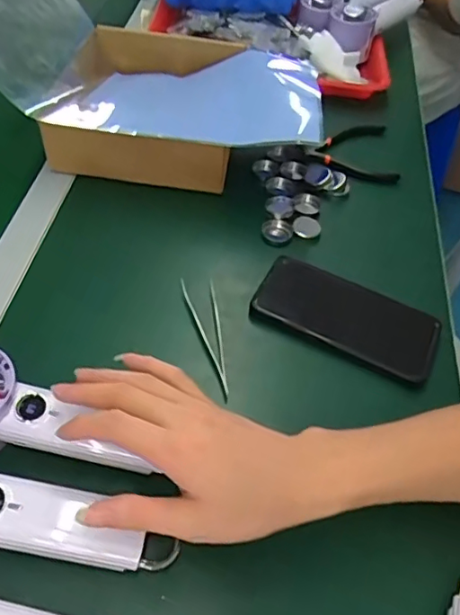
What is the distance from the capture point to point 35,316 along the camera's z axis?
30.29 inches

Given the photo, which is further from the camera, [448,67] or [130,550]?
[448,67]

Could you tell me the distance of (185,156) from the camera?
54.5 cm

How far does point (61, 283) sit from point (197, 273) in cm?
19.1

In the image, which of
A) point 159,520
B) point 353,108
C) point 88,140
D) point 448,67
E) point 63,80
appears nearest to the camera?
point 159,520

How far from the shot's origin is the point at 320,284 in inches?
20.10

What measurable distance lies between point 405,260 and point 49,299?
1.550 ft

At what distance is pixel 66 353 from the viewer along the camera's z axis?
0.80m

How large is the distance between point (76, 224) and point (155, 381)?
0.39 meters

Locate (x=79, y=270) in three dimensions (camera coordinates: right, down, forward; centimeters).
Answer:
(-20.4, -5.1, 73.9)

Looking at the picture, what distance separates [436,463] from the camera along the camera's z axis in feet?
1.16

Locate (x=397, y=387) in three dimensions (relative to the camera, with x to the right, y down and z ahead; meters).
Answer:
(0.139, 0.065, 0.466)

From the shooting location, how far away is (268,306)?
19.27 inches

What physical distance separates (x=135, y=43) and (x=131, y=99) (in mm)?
76

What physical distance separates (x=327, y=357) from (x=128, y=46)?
473 millimetres

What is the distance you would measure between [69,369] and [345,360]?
46.2cm

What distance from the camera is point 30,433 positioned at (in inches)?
14.89

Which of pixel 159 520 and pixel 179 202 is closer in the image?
pixel 159 520

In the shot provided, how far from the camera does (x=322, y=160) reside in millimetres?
646

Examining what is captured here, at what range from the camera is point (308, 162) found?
64.7 cm

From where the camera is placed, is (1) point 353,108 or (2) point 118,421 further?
(1) point 353,108

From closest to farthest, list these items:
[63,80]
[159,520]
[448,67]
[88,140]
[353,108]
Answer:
[159,520] → [88,140] → [63,80] → [353,108] → [448,67]

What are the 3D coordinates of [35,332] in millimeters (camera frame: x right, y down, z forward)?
(-277, 34, 778)
